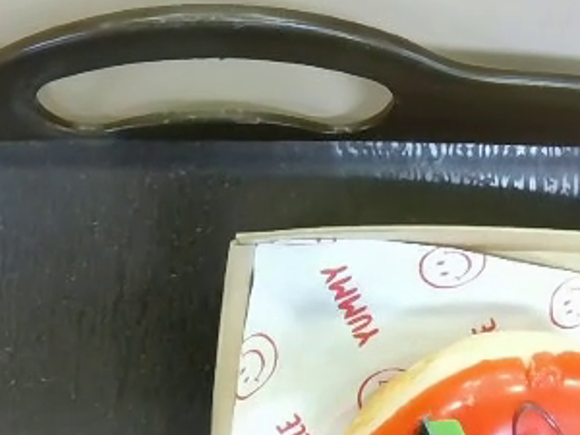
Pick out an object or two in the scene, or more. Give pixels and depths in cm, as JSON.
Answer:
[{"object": "brown tray", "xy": [14, 281], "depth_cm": 18.1}, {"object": "cardboard box", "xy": [476, 246], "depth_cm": 17.3}]

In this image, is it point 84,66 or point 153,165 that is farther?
point 153,165

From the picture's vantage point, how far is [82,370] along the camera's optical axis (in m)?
0.19

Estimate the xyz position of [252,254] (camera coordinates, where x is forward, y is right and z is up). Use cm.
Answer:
(17.3, -0.9, -0.9)

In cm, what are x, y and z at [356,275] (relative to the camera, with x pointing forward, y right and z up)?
(17.4, 1.7, -1.4)

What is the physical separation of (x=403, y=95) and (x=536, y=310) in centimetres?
6.7

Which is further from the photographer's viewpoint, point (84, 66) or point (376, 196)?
point (376, 196)

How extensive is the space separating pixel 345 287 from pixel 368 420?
3.4 centimetres

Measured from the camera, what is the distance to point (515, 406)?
0.16 m

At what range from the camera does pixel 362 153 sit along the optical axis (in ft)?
0.60

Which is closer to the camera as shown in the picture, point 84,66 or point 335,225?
point 84,66

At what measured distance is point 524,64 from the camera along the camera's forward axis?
0.606 ft

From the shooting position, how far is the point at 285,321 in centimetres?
17.8

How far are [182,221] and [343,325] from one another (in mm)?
50

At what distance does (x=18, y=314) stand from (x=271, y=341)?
71 millimetres

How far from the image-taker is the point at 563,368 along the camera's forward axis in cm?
16.7

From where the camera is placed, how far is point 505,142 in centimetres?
18.3

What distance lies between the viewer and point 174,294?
0.613ft
